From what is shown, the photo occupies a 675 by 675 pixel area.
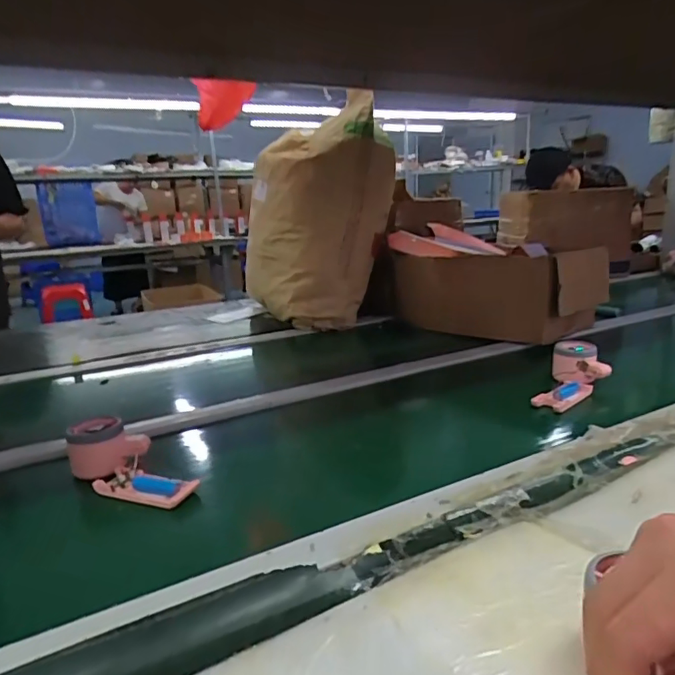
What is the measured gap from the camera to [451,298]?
118.8 centimetres

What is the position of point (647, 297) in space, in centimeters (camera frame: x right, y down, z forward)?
(97.2, -12.4, 167.8)

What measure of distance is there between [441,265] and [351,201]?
0.230m

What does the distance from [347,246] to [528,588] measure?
0.849 metres

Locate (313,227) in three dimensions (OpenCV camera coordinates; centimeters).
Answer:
(-4.9, -22.6, 110.6)

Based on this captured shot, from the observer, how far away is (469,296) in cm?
117.4

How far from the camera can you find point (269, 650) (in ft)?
1.062

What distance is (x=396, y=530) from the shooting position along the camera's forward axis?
444 millimetres

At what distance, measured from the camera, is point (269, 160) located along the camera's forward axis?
45.19 inches

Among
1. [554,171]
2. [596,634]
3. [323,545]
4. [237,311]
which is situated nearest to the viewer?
[596,634]

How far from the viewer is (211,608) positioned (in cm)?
35.2

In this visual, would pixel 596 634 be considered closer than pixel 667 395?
Yes

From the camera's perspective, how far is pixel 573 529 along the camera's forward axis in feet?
1.417

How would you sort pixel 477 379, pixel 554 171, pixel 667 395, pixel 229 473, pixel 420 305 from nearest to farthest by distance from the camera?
pixel 229 473, pixel 477 379, pixel 420 305, pixel 667 395, pixel 554 171

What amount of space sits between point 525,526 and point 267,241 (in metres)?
0.879

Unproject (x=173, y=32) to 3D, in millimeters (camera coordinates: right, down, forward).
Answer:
(-304, -567, 996)

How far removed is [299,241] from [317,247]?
50 mm

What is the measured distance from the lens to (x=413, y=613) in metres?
0.343

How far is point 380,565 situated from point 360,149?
0.864 meters

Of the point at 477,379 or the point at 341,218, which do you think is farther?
the point at 341,218

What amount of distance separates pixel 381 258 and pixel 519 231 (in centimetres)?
75.4

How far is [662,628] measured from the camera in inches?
8.32

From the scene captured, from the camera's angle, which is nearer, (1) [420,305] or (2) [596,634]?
(2) [596,634]
